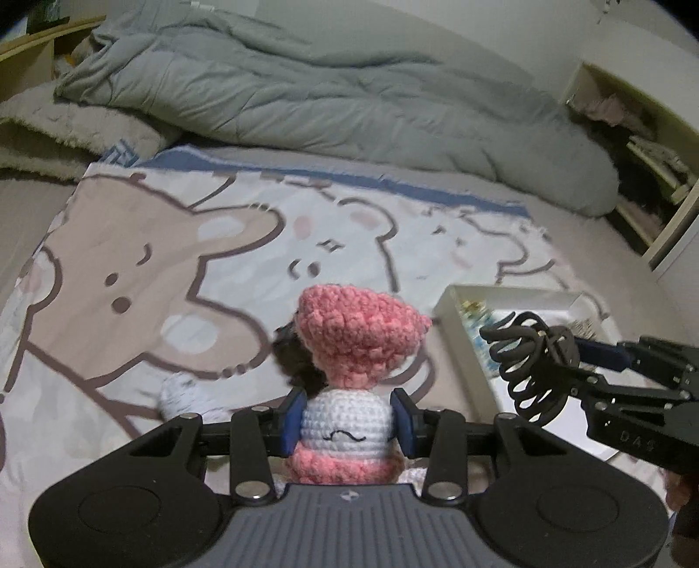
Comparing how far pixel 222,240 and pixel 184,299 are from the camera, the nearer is pixel 184,299.
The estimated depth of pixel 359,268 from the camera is 432 millimeters.
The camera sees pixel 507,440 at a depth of 79 millimeters.
